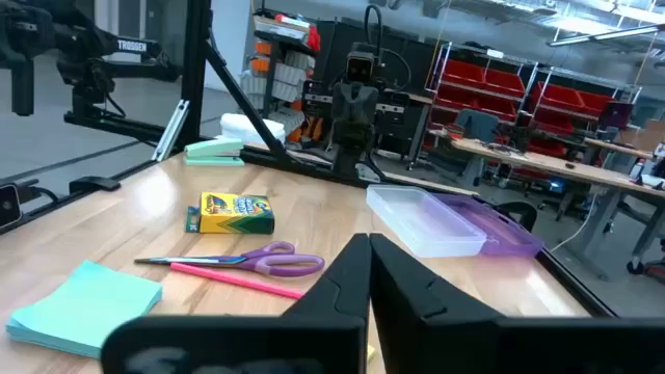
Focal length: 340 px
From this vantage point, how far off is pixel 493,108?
About 434.4 centimetres.

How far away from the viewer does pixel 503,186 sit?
About 450.2 centimetres.

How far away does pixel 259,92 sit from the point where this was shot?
About 266.7 centimetres.

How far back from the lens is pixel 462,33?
About 454.2 centimetres.

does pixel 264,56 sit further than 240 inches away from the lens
No.

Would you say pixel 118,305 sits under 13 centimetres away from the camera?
No.

